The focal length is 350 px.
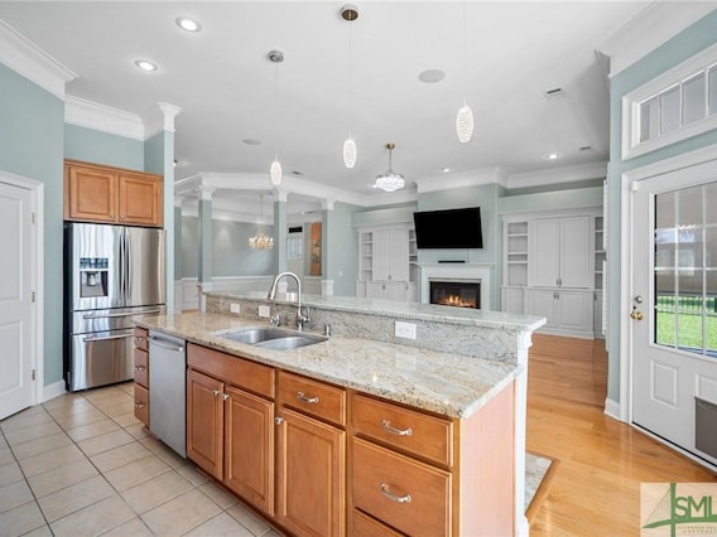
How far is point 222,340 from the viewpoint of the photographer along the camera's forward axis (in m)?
2.03

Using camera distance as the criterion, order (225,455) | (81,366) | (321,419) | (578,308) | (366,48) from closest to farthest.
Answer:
1. (321,419)
2. (225,455)
3. (366,48)
4. (81,366)
5. (578,308)

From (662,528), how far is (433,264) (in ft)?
19.1

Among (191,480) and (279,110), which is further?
(279,110)

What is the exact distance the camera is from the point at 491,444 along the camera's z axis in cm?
134

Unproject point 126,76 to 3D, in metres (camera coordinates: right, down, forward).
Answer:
(-2.26, -1.88, 3.49)

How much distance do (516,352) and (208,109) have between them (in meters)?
4.32

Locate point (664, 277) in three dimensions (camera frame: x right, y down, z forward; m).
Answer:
(2.35, 0.07, 2.64)

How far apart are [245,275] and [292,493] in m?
9.88

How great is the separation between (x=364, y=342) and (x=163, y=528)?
136 centimetres

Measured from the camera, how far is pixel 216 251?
1017 cm

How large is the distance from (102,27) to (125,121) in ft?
5.71

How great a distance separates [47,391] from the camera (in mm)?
3465

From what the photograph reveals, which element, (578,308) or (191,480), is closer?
(191,480)

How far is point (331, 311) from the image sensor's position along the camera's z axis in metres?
2.28

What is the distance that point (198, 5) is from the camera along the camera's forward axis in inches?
99.8

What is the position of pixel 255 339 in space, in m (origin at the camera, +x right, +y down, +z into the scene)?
(-0.73, 0.51, 2.52)

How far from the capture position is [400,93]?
3780 millimetres

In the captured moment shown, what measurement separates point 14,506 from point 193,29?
10.9ft

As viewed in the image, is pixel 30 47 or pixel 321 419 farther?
pixel 30 47

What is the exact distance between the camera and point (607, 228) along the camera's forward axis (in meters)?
3.25

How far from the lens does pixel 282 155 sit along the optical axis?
5.99 m

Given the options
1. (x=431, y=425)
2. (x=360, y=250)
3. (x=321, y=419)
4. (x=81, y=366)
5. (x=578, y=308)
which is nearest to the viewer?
(x=431, y=425)
